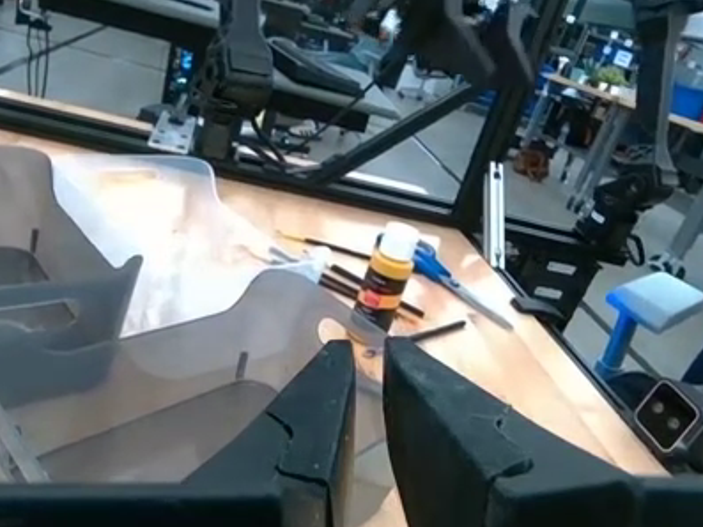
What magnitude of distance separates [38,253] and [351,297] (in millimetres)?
284

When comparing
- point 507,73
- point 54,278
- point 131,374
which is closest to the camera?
point 131,374

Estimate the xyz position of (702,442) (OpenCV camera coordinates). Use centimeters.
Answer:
(28.0, 14.4, 47.6)

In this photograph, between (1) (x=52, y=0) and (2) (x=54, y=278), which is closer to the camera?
(2) (x=54, y=278)

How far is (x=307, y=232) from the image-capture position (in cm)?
69.1

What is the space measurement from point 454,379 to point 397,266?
360 mm

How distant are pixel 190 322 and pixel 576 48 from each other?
4.21 meters

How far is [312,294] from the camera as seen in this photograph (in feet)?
1.24

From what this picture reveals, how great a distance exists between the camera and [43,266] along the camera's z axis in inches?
17.33

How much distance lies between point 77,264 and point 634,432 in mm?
473

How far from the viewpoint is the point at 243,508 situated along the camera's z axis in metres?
0.04

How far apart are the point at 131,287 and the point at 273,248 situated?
268 mm

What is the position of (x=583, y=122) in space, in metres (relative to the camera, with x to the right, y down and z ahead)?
(1.580, -0.965, 4.023)

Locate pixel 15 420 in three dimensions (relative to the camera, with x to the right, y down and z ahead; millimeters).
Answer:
(-167, 78, 272)

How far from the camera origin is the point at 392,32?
1.438 ft

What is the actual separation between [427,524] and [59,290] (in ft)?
0.88

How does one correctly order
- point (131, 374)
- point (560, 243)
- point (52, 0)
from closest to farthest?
point (131, 374), point (560, 243), point (52, 0)

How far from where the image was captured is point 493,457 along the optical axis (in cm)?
6.3

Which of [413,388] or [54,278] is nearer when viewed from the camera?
[413,388]

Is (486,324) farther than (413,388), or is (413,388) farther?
(486,324)

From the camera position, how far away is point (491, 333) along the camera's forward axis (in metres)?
0.59

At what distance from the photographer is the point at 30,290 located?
0.28 m

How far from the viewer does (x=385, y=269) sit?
0.45 meters
